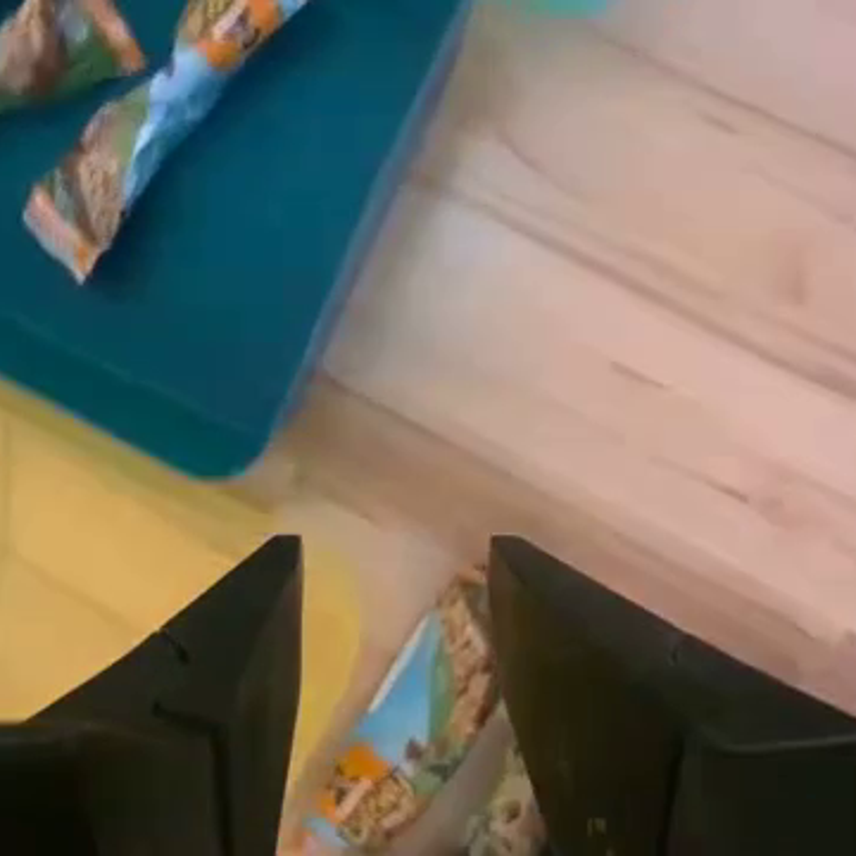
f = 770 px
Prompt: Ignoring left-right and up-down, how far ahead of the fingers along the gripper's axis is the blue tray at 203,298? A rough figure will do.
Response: 20 centimetres

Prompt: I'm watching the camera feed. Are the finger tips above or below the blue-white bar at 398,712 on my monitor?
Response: above

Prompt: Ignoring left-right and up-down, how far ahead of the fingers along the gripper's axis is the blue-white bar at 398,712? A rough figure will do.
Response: 13 centimetres

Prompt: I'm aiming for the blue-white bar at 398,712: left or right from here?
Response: right

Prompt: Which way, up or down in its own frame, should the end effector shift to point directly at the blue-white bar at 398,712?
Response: down

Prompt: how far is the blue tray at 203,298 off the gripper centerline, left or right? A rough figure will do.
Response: left 6 centimetres

